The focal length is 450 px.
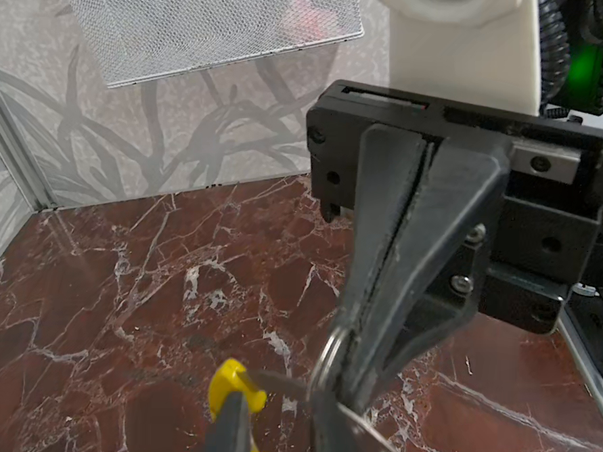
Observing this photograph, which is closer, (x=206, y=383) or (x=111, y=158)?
(x=206, y=383)

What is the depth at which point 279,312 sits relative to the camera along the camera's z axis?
1.666 ft

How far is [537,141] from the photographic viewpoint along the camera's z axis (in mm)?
154

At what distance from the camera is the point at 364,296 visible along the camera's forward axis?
128mm

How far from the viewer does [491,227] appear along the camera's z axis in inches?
5.91

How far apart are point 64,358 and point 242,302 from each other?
205 mm

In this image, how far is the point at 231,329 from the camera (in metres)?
0.50

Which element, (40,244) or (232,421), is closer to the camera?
(232,421)

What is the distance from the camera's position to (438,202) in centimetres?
13.5

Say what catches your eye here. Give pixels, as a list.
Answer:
- yellow segment [231, 384]

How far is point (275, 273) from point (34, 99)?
19.58 inches

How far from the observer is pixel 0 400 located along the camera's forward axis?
19.40 inches

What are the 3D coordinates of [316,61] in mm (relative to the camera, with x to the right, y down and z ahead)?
(22, -234, 668)

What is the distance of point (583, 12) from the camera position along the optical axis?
0.22 m

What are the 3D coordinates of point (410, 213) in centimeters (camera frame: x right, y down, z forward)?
(3.2, -0.4, 13.6)

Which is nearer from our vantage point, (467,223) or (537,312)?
(467,223)

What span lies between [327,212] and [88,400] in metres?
0.39

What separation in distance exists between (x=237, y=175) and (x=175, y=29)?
0.889ft
